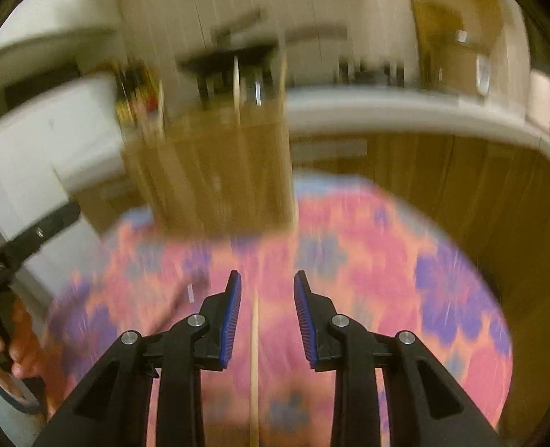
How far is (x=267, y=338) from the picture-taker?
175 millimetres

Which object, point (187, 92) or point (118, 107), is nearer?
point (118, 107)

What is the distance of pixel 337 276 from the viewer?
21.2 centimetres

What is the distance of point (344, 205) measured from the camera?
0.287 metres

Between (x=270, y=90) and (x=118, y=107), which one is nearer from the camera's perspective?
(x=270, y=90)

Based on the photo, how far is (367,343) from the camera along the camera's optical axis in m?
0.065

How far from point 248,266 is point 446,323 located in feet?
0.709

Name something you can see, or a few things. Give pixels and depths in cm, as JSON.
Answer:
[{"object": "chopstick", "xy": [254, 370], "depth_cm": 15.4}]

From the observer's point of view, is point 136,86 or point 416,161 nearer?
point 416,161

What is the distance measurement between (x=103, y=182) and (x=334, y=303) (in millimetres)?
554

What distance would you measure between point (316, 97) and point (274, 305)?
1.160 ft

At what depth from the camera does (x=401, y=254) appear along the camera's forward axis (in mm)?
216

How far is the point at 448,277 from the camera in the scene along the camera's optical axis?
0.592ft

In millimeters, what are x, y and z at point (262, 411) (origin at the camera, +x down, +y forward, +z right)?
(145, 126, -8)

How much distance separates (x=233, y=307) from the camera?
9.2cm

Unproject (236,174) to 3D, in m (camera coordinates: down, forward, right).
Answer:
(-0.047, 0.206, -0.037)

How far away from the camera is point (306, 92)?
1.320 ft

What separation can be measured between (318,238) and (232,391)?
0.185 m
